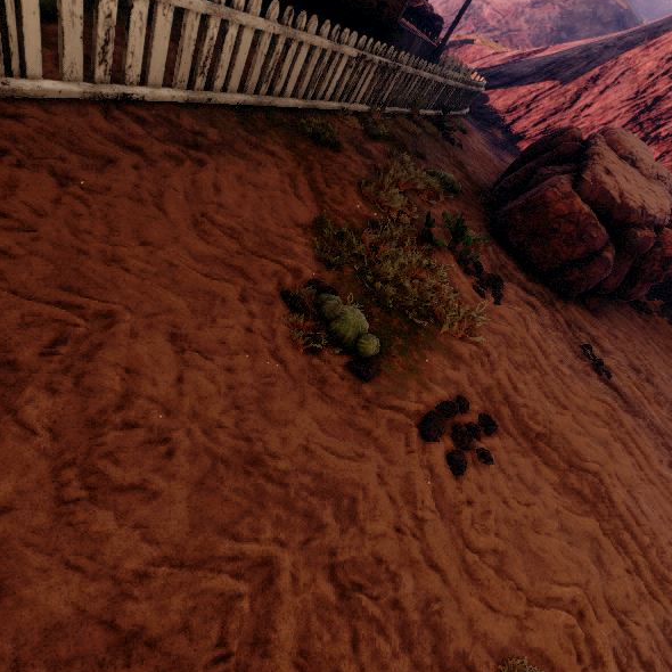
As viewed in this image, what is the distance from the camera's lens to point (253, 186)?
334cm

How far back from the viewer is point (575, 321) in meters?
5.41

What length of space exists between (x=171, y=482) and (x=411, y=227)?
351cm

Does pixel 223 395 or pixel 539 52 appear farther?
pixel 539 52

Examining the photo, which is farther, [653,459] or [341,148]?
[341,148]

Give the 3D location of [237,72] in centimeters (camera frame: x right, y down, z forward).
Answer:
(-105, -280, 385)

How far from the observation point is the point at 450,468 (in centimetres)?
234

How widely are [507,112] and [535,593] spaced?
16.5 meters

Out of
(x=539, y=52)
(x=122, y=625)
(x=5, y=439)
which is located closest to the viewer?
(x=122, y=625)

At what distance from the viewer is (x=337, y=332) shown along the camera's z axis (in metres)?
2.42

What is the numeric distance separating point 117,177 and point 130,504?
220cm

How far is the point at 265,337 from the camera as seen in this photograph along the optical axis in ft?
7.45

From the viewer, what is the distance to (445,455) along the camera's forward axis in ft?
7.97

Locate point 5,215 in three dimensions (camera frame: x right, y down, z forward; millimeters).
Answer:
(-1785, -646, 1914)

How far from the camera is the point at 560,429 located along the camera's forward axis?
3.40 meters

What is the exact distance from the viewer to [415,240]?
3917 mm

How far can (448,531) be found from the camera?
6.85 ft

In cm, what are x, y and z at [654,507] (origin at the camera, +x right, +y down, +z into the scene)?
(291, 157, 342)

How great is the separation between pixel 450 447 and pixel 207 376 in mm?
1645

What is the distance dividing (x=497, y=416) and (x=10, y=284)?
128 inches

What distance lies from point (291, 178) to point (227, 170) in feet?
2.26

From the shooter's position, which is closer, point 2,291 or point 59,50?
point 2,291

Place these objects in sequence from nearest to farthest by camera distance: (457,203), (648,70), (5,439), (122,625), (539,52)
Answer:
1. (122,625)
2. (5,439)
3. (457,203)
4. (648,70)
5. (539,52)
